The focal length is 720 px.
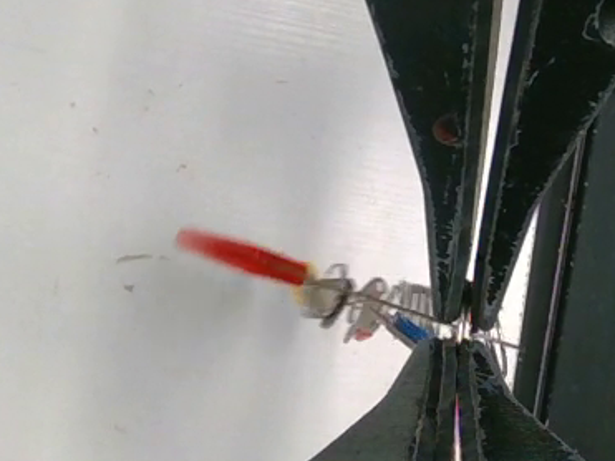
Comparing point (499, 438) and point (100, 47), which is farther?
point (100, 47)

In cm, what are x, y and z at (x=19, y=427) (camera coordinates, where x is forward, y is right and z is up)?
(41.8, -15.0, -10.5)

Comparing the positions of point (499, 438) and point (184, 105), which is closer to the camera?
point (499, 438)

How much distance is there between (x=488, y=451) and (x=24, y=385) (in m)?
0.379

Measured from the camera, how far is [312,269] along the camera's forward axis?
16.94 inches

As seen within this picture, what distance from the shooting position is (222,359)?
426 mm

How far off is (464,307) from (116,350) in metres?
0.313

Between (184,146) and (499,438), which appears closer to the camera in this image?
(499,438)

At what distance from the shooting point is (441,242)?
0.427 ft

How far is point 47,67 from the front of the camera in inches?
16.45

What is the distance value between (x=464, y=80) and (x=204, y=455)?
36.4 centimetres

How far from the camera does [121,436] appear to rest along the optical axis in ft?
1.387

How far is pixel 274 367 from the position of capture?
0.429 metres

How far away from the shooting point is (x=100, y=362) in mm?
421

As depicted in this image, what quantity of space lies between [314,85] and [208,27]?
6.5 centimetres

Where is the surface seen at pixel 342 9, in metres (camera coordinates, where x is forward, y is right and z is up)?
(0.431, 0.022, 0.128)

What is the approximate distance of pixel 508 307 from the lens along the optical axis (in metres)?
0.441
